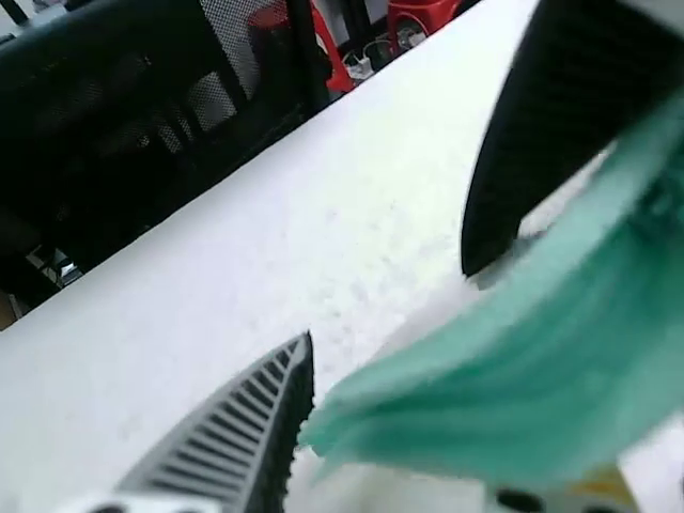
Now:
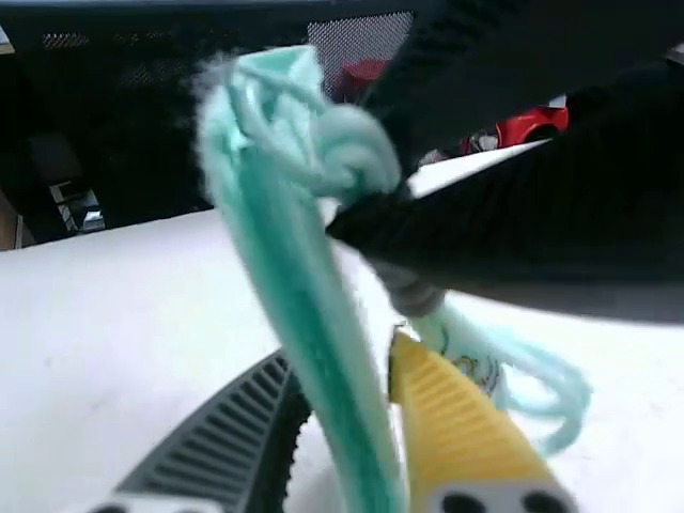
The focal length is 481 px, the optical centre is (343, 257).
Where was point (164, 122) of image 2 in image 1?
[93, 150]
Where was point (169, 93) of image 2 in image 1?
[85, 121]
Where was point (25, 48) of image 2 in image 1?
out of view
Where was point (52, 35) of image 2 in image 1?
out of view
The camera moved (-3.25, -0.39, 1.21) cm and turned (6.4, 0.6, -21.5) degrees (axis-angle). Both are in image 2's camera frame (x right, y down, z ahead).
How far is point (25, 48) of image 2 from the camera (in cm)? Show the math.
Same point in image 1: out of view, so can't triangulate
Depth ≈ 46.6 cm
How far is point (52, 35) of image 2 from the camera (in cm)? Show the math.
Same point in image 1: out of view, so can't triangulate
Depth ≈ 45.9 cm
